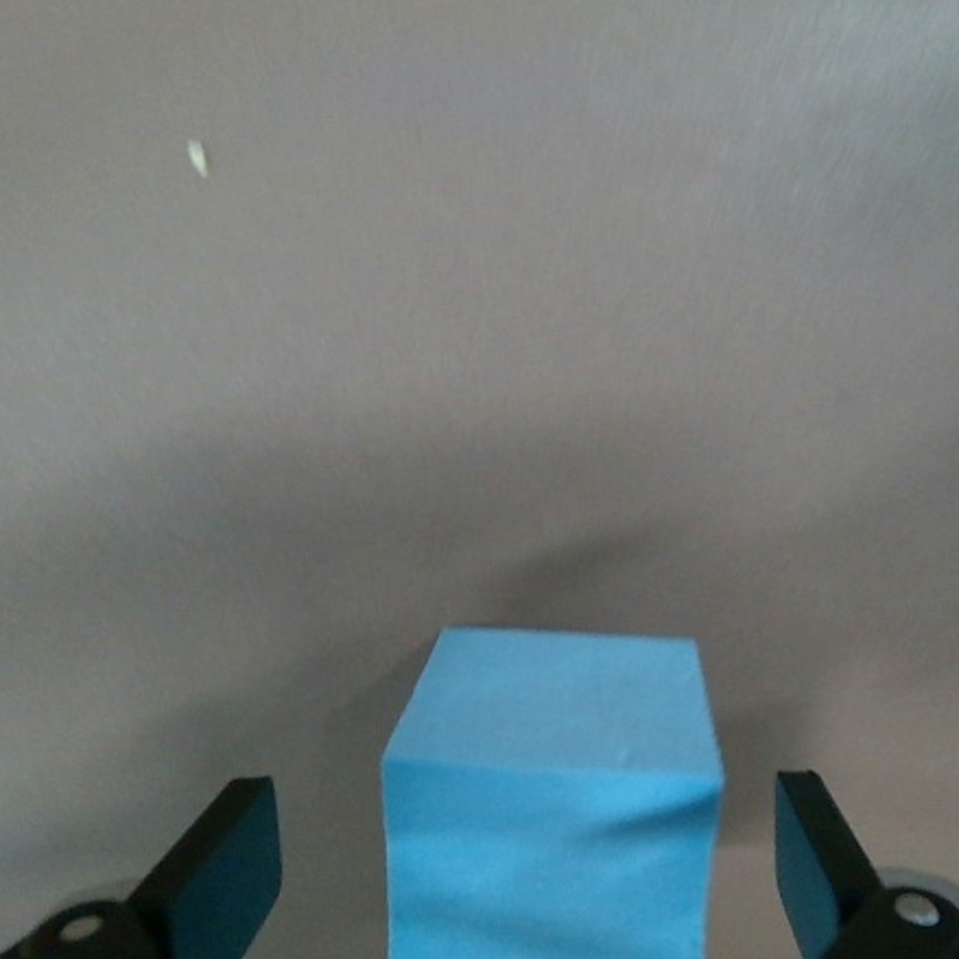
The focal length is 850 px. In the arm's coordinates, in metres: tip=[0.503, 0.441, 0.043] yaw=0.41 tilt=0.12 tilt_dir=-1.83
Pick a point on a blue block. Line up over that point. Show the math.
Blue block: at (547, 820)
Spot straight below the gripper: (528, 791)
Offset right in the image: about 0.006 m
Offset up in the image: about 0.012 m (measured parallel to the ground, though from here the point appears below the landing spot)
Image right, in the arm's axes = (cos(yaw), sin(yaw)) = (cos(0.41), sin(0.41)) = (0.917, 0.399)
Image up, in the arm's axes = (-sin(yaw), cos(yaw)) = (-0.399, 0.917)
Move = offset right * image right + offset up * image up = 0.006 * (0.917, 0.399) + 0.012 * (-0.399, 0.917) = (0.001, 0.013) m
Target = tip + move = (0.503, 0.441) + (0.001, 0.013) = (0.504, 0.454) m
Length of the move = sqrt(0.001^2 + 0.013^2) = 0.013 m
Lined up already (within 0.02 m)? 0.013 < 0.02, so yes
